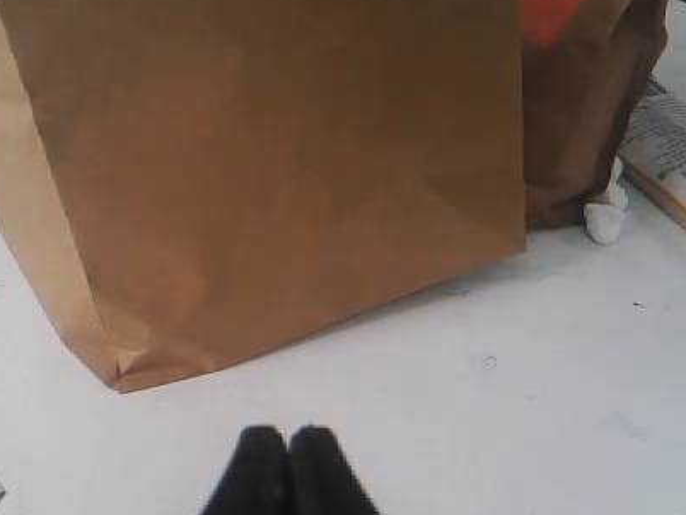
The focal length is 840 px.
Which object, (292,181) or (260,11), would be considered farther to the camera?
(292,181)

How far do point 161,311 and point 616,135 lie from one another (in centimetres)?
25.3

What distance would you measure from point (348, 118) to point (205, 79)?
0.056 m

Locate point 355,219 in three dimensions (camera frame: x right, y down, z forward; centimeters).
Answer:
(0.5, -1.5, 33.6)

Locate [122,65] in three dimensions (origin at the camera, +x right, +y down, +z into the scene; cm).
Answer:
(-7.1, -6.2, 26.7)

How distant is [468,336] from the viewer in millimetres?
398

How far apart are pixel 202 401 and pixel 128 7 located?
16.4cm

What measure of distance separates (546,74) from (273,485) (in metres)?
0.351

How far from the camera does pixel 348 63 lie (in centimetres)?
29.8

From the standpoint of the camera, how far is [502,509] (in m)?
0.315

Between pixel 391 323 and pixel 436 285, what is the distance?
39 mm

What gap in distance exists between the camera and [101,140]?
27.8cm

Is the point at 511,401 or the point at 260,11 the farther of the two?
the point at 511,401

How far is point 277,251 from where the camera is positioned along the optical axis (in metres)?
0.334

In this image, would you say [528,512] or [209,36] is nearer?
[209,36]

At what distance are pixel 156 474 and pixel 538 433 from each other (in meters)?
0.154

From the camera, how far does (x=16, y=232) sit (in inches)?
12.54

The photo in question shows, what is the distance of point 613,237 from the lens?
1.559ft

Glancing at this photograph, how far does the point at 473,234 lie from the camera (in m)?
0.377

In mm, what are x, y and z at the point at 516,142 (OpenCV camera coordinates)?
(71, -47, 354)

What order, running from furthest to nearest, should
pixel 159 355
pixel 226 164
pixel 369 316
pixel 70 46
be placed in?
pixel 369 316, pixel 159 355, pixel 226 164, pixel 70 46

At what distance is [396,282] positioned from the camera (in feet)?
1.208

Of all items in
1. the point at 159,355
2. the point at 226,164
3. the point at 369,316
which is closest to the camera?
the point at 226,164
